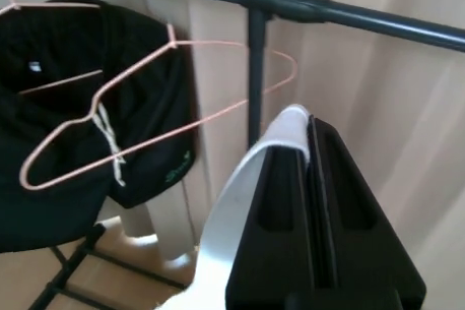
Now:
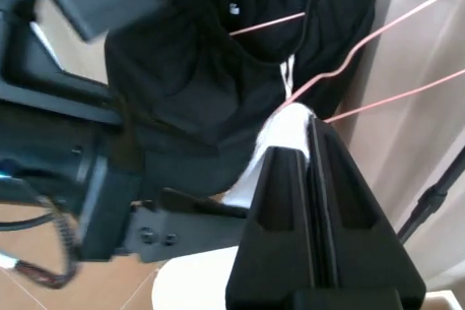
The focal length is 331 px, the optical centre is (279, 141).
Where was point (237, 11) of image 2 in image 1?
[37, 68]
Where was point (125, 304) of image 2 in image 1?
out of view
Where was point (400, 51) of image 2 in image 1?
[219, 92]
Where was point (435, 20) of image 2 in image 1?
[236, 64]
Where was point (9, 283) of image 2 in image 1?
out of view
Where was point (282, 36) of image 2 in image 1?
[92, 88]
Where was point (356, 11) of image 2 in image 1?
[160, 61]
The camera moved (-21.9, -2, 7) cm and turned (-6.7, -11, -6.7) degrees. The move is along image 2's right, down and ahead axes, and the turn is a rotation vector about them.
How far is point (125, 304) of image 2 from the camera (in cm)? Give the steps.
Same point in image 1: out of view, so can't triangulate
Depth by eye ≈ 116.8 cm
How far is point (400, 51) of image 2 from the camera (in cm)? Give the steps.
Same point in image 1: (219, 92)
Lens distortion: small
With the camera's turn undone = (219, 92) rotated by (6.7, 11, 6.7) degrees = (291, 49)
Disparity in x = 291 - 400 = -109 px
Pixels from centre = 291 - 279 = 12 px
Depth = (focal length × move right - pixels from centre × move ahead) / disparity = (331 × (-21.9) - 12 × 7) / (-109) = (-7248.9 - 84) / (-109) = -7332.9 / (-109) = 67.3 cm
